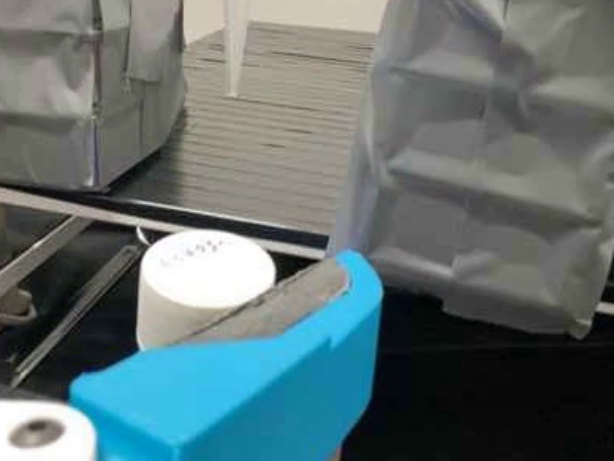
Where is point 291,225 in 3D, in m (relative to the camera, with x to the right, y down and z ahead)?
(-0.007, -0.002, 0.299)

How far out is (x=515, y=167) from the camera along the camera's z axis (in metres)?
0.233

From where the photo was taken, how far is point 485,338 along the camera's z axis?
1.663 feet

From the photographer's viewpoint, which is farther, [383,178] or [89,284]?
[89,284]

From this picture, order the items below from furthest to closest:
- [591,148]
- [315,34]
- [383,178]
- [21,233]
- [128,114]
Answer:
[315,34] → [21,233] → [128,114] → [383,178] → [591,148]

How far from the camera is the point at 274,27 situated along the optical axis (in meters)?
0.736

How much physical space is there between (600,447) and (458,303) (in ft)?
0.795

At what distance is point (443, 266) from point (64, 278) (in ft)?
1.145

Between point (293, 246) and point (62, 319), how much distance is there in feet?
0.849

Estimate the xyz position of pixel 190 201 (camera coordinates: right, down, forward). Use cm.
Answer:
(-5.3, -1.3, 31.1)

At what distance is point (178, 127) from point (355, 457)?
226 millimetres

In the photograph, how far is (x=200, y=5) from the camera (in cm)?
81.3

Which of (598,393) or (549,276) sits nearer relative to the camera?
(549,276)

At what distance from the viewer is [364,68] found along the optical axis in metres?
0.587

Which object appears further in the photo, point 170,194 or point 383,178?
point 170,194

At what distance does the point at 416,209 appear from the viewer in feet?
0.813

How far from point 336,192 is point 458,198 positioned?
9.9 cm

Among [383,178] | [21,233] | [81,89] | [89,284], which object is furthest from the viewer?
[89,284]

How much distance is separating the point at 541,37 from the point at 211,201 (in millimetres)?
159

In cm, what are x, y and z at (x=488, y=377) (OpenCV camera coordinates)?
(12.0, 9.7, 48.1)

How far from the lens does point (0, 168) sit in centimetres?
30.6

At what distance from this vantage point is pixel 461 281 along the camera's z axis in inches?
10.08

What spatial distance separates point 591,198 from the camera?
9.12 inches
